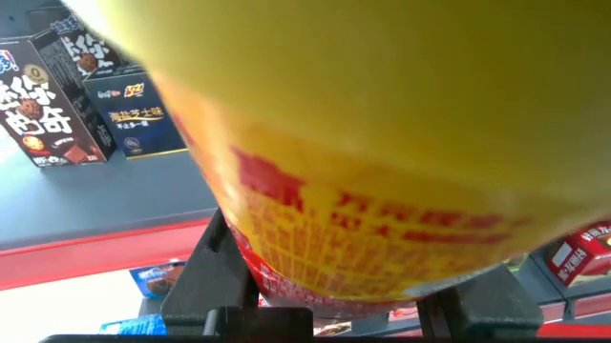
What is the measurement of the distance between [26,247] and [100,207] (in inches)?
2.70

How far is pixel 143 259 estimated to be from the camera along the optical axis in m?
0.306

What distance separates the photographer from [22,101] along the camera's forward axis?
12.58 inches

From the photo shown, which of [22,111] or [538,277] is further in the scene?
[538,277]

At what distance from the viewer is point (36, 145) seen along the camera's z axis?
35.5 centimetres

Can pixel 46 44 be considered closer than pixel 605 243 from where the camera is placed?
Yes

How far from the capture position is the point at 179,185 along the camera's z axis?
13.38 inches

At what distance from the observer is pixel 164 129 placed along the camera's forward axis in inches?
14.07

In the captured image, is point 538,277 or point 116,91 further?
point 538,277

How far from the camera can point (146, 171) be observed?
0.361 meters

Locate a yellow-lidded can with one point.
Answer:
[383,143]

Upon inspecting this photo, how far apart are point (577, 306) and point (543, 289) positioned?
2.57 inches

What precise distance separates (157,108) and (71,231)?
14.9cm

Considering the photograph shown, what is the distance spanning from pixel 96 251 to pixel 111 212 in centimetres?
3.9

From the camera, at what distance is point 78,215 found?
31.5cm

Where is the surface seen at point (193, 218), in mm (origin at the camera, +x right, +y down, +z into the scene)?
(-108, 43, 305)

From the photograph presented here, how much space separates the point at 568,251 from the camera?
60.7 centimetres

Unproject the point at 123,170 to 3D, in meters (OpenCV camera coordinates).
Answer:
(-0.211, -0.006, 0.365)
